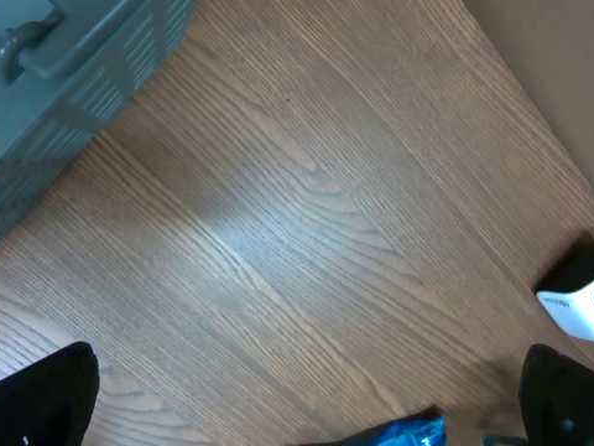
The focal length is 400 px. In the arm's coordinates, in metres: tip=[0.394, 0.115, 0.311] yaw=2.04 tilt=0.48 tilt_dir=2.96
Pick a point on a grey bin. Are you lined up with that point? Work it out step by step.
Grey bin: pixel (14, 98)
Where the gripper would land: (207, 231)
Offset right in the picture ~ -0.090 m
Offset up in the picture ~ 0.078 m
Picture right, in the arm's axes = (cos(yaw), sin(yaw)) = (cos(2.04), sin(2.04)) = (-0.452, 0.892)
Picture up, in the arm's axes = (-sin(yaw), cos(yaw)) = (-0.892, -0.452)
Move = offset right * picture right + offset up * picture up = -0.090 * (-0.452, 0.892) + 0.078 * (-0.892, -0.452) = (-0.029, -0.116) m
New position = tip + move = (0.394, 0.115) + (-0.029, -0.116) = (0.365, -0.001) m
Distance to move = sqrt((-0.029)**2 + (-0.116)**2) = 0.120 m
Lined up (within 0.02 m)? 0.120 >= 0.02, so no
